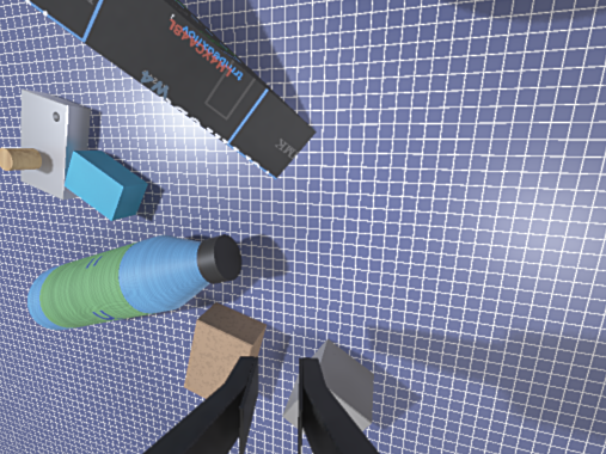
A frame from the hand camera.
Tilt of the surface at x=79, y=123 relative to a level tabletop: 90°
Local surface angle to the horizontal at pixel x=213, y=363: 0°
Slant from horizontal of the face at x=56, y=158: 0°
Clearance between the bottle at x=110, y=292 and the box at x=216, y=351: 0.5 inches
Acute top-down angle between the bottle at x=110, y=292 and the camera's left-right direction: 18°
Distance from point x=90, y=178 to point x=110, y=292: 3.4 inches
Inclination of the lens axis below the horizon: 69°
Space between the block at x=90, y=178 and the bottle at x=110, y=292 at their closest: 0.8 inches
